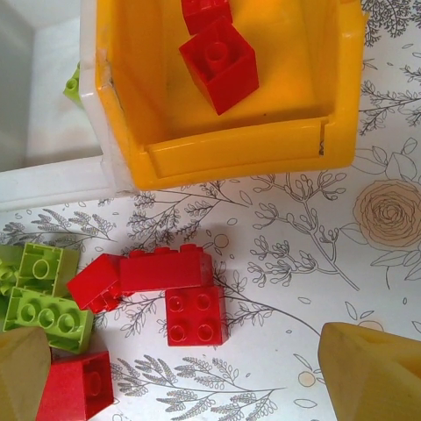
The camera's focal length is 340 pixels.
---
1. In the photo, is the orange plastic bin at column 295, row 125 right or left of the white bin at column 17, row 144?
right
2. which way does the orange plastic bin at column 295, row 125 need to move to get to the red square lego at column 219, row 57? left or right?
left
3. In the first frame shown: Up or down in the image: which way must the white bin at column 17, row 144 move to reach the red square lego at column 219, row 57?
up
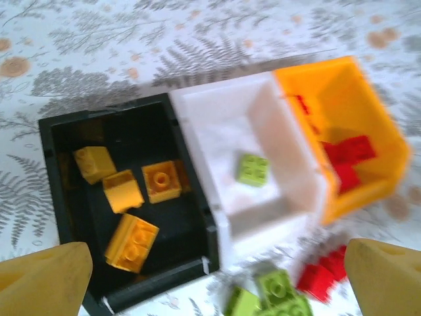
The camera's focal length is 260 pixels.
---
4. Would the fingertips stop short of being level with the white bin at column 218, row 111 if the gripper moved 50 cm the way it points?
no
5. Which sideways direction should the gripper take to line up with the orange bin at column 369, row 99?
right
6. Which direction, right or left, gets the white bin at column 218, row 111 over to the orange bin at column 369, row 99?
right
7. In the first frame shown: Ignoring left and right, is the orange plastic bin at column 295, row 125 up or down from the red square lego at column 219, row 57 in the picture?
down
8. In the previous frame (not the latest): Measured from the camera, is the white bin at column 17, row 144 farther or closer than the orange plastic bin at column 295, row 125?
farther
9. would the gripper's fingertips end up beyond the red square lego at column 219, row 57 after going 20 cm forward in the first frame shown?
yes
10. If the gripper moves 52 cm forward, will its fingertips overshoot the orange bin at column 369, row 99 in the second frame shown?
yes
